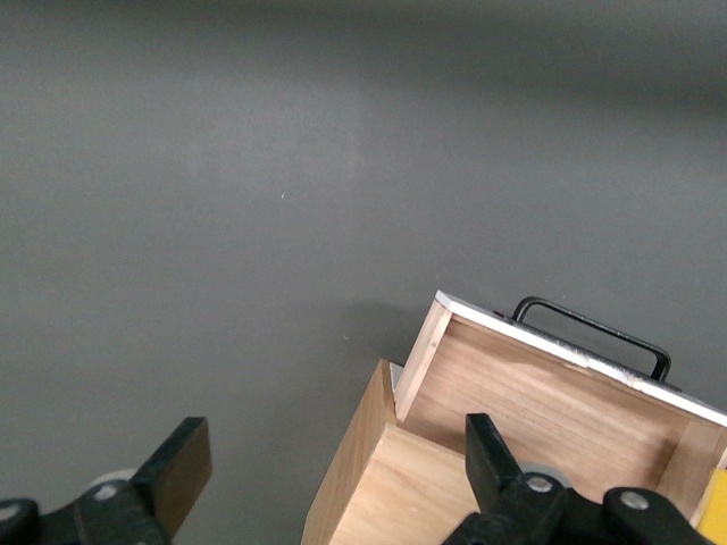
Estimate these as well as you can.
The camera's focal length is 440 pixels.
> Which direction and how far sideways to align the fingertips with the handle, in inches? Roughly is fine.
right by 12
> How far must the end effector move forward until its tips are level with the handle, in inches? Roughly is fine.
11
